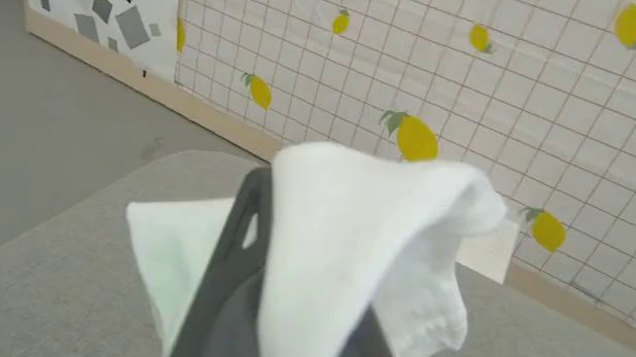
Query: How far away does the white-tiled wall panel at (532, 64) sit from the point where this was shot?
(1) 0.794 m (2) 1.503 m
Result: (1)
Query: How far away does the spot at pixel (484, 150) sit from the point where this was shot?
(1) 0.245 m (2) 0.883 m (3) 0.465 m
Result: (2)
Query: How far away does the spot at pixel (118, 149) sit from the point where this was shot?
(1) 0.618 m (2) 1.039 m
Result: (2)
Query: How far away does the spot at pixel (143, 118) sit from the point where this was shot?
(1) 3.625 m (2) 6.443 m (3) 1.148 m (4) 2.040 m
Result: (3)
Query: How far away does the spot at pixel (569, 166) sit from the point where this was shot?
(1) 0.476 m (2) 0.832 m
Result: (2)
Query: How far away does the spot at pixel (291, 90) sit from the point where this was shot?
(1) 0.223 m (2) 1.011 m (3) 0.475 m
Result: (2)
